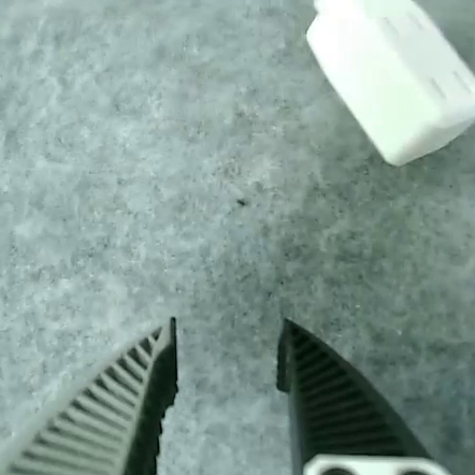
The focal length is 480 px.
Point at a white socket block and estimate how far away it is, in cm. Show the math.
Position in the image: (396, 81)
Edges: (341, 100), (440, 30)
Size in pixels = sqrt((440 - 341)**2 + (100 - 30)**2) = 121 px
True size ~ 3.3 cm
Distance from the camera = focal length * true size / size in pixels = 480 * 3.3 / 121 = 13.1 cm
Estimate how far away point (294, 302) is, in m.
0.15
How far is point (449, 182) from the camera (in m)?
0.15
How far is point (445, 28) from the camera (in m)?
0.15
